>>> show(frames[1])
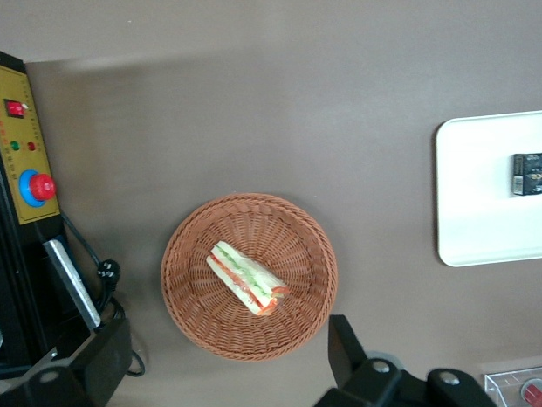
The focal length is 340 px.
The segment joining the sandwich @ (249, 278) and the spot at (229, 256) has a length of 57 mm.
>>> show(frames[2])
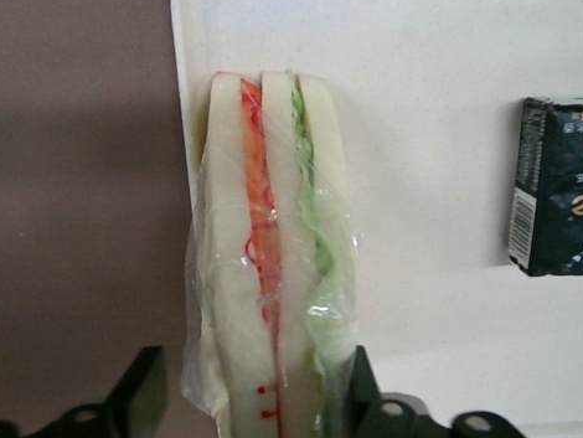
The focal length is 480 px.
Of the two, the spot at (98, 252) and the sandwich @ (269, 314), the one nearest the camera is the sandwich @ (269, 314).
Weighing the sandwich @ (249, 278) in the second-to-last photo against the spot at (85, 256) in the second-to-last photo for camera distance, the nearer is the sandwich @ (249, 278) in the second-to-last photo.
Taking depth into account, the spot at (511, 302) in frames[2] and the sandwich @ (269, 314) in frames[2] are 158 mm apart.
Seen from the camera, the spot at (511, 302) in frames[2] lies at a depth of 238 mm.
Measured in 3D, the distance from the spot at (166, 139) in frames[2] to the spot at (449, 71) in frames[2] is 126 mm.
